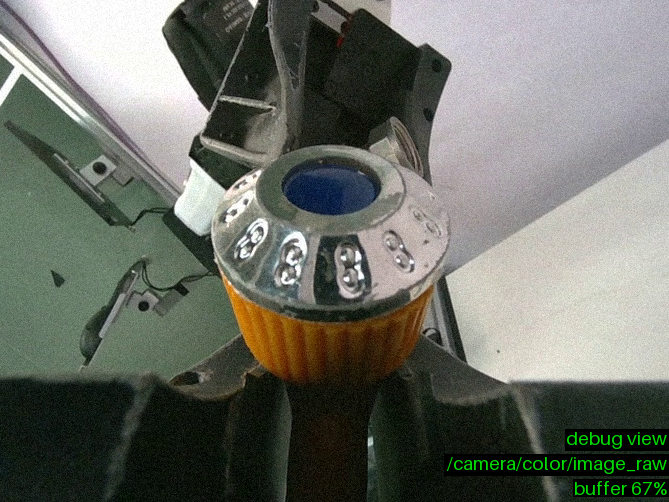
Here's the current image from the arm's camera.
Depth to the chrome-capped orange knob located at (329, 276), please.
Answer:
approximately 0.056 metres
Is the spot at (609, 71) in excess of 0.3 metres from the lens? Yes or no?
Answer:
yes
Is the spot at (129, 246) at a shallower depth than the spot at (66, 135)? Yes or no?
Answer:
no
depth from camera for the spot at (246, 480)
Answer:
approximately 0.064 metres
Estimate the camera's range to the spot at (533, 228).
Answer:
approximately 0.694 metres
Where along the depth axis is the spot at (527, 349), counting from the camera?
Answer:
approximately 0.523 metres
